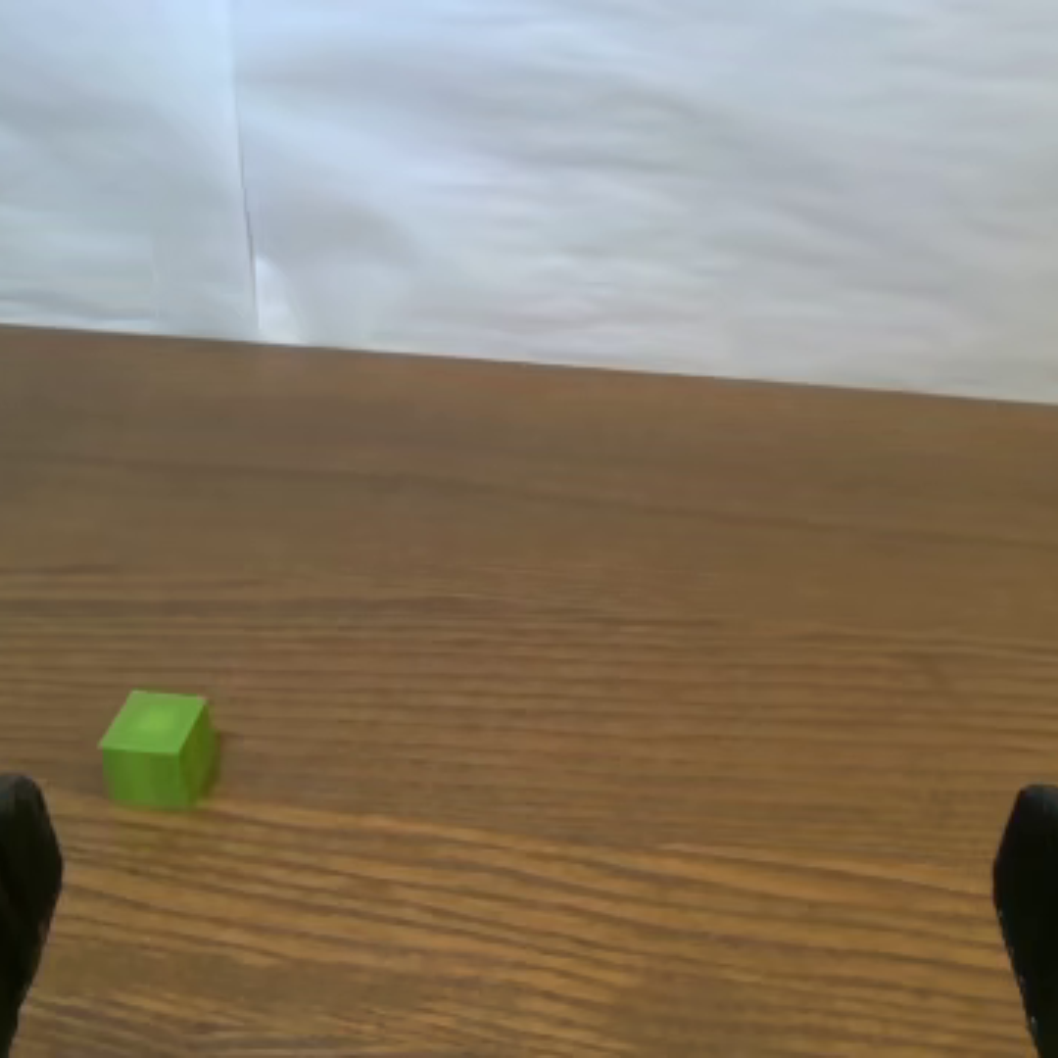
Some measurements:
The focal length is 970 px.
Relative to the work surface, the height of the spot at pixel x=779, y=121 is 159 mm.
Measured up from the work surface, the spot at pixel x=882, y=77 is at 185 mm.
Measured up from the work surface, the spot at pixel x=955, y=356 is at 28 mm.
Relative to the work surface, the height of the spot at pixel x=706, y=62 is 187 mm.
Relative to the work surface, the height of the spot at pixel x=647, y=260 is 74 mm.
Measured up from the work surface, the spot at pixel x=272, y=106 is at 150 mm.
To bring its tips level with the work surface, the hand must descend 172 mm.
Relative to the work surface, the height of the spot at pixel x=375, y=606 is 0 mm.
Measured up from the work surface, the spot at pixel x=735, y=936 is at 0 mm.
